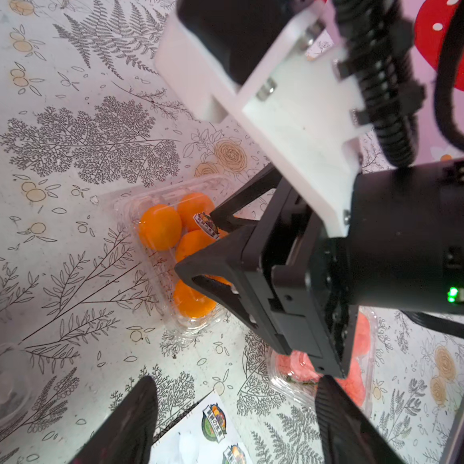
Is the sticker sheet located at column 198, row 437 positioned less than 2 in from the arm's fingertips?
no
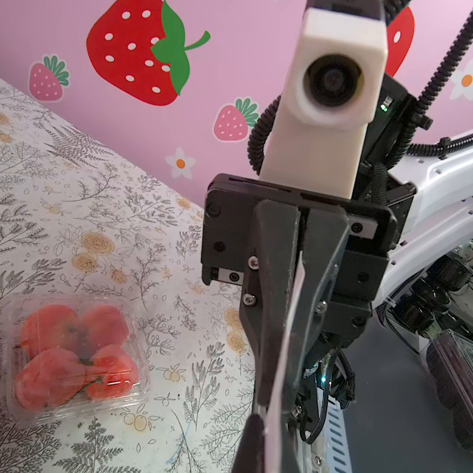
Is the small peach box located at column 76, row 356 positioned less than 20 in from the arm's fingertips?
yes
